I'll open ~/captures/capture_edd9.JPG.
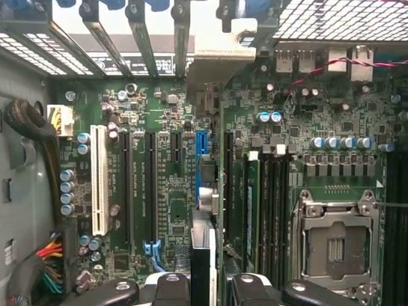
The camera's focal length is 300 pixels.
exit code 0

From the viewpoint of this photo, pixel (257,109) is 0.247 m away.
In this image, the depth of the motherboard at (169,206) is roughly 0.241 m.
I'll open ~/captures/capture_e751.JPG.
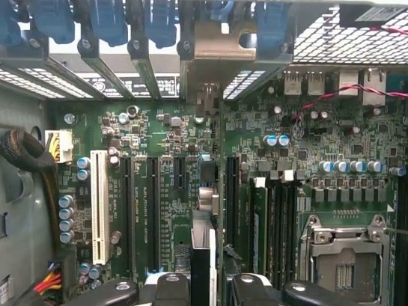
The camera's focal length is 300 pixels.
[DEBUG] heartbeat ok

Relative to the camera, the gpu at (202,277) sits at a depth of 0.119 m.
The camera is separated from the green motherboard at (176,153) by 0.231 m.
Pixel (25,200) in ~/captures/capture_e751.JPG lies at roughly 0.189 m from the camera.
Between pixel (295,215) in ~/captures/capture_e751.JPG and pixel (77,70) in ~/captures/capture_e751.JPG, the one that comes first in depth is pixel (77,70) in ~/captures/capture_e751.JPG.
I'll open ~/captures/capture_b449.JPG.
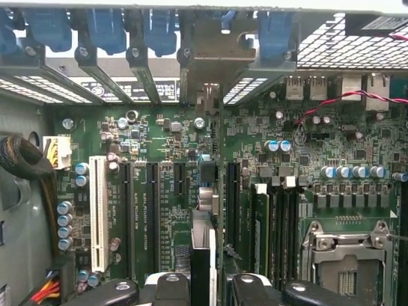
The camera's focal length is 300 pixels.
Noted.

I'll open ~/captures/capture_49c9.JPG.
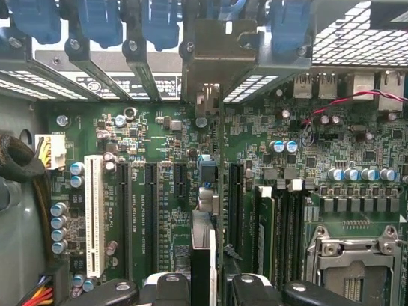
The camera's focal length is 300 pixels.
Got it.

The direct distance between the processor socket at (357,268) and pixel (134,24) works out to 0.234 m.
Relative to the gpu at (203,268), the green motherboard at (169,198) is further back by 0.090 m.
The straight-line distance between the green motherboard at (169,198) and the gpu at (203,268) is 0.095 m.
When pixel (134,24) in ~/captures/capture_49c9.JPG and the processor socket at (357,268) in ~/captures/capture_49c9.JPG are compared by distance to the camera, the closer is pixel (134,24) in ~/captures/capture_49c9.JPG.
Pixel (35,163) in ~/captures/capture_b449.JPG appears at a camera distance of 0.176 m.
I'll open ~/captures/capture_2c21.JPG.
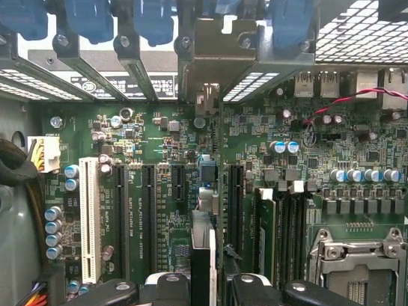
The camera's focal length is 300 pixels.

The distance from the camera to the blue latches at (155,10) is 0.086 m.
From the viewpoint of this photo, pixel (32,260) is 0.195 m away.
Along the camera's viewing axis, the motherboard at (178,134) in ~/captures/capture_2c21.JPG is 0.209 m out.
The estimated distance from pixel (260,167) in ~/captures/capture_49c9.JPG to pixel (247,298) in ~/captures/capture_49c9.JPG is 0.137 m.
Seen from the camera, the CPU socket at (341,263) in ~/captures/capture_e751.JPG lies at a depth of 0.241 m.
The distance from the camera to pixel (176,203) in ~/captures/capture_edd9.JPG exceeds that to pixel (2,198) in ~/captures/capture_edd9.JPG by 0.073 m.
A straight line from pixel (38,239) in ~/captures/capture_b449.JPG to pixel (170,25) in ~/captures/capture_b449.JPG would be 0.180 m long.
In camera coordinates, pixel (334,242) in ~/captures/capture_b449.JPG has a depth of 0.237 m.
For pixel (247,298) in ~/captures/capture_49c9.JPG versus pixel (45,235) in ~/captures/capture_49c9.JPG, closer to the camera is pixel (247,298) in ~/captures/capture_49c9.JPG.
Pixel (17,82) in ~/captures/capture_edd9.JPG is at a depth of 0.186 m.
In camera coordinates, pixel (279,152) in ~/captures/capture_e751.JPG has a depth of 0.238 m.
